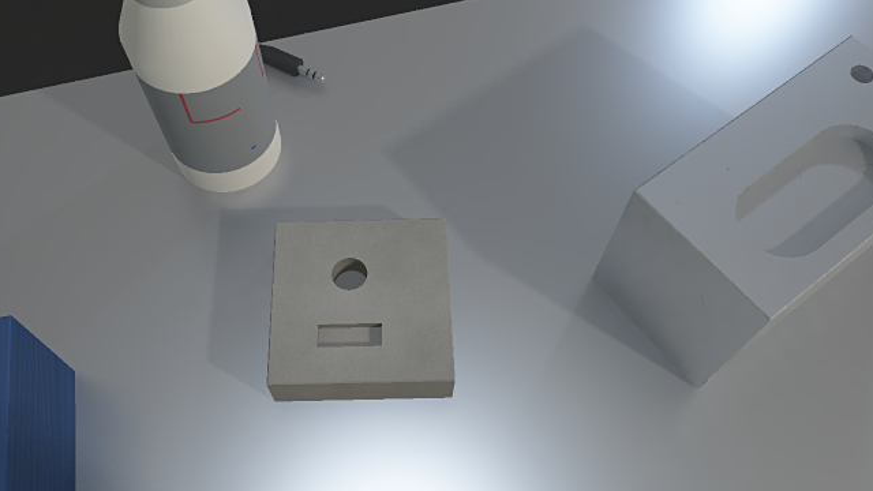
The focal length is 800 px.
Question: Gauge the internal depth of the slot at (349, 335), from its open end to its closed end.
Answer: 0.4 centimetres.

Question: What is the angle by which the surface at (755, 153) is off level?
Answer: 0 deg.

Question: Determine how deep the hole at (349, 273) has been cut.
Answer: 1.1 centimetres.

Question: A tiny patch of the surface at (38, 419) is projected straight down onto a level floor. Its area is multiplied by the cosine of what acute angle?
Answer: 90 deg.

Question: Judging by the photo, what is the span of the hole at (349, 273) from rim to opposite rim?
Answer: 1.4 centimetres.

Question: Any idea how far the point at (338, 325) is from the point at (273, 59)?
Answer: 14.2 centimetres.

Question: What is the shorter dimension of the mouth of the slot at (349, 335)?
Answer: 0.9 centimetres.

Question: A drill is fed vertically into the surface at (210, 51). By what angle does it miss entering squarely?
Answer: 65 deg.

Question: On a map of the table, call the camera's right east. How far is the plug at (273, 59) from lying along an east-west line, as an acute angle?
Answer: 27 deg.

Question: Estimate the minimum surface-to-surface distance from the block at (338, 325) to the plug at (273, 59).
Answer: 8.2 centimetres.

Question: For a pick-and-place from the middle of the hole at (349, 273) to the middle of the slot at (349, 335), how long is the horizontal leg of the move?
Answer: 2.5 centimetres.

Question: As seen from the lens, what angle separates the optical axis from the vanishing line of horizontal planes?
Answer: 62 deg.

